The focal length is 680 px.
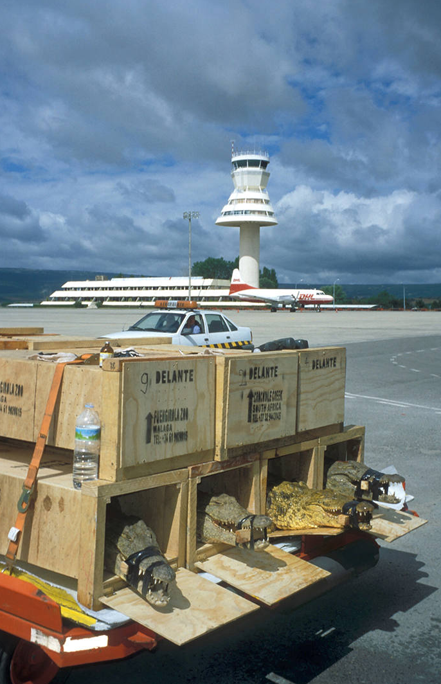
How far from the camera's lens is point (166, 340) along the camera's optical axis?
692cm

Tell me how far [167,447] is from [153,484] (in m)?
0.22

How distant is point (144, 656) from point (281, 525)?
119 cm

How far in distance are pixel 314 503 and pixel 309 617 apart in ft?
3.36

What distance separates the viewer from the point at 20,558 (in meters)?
3.91

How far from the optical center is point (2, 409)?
437 centimetres

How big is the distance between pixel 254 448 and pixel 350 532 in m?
1.08

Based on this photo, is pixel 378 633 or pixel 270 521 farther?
pixel 378 633

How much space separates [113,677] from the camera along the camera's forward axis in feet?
13.3

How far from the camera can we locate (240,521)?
396 centimetres

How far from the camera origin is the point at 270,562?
4.02 metres

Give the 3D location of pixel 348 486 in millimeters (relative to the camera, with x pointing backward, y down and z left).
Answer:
(-4916, 1037, -916)

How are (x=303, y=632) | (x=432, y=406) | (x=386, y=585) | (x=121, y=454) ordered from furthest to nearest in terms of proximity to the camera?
1. (x=432, y=406)
2. (x=386, y=585)
3. (x=303, y=632)
4. (x=121, y=454)

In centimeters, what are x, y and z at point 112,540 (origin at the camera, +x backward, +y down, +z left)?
(-373, 108, 59)

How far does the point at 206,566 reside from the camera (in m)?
3.90

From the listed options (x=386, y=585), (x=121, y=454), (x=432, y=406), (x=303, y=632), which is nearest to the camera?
(x=121, y=454)

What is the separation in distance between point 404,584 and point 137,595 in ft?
9.34

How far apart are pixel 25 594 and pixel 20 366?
1.47 meters

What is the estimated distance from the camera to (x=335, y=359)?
16.7ft

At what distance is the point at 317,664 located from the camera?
425 centimetres

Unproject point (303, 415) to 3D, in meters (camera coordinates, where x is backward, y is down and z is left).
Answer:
(-4.76, 0.51, -0.58)

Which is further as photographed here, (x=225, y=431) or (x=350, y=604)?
(x=350, y=604)

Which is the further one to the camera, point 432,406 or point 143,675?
point 432,406
